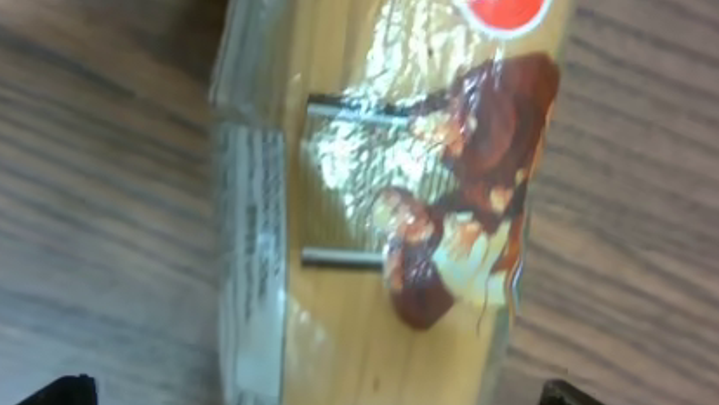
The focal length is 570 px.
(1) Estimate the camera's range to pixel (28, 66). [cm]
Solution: 12.7 cm.
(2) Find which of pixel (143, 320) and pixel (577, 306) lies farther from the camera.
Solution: Pixel (577, 306).
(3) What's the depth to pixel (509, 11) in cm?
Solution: 9.0 cm.
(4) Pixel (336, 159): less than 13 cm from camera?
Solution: Yes.
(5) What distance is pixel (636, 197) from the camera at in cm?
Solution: 18.1 cm.
